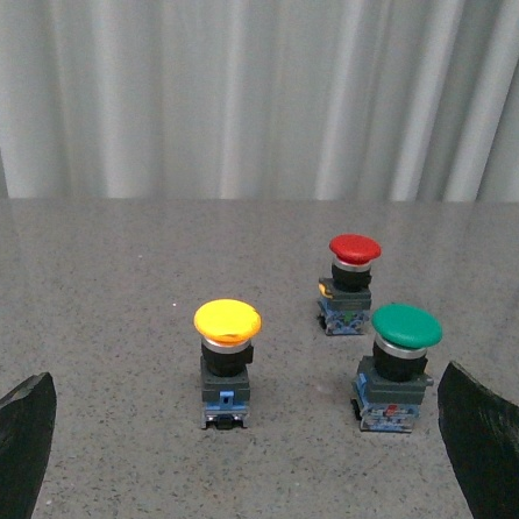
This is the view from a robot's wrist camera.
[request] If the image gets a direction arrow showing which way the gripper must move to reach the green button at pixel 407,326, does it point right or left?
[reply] Right
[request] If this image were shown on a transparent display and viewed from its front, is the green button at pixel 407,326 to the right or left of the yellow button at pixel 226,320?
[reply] Right
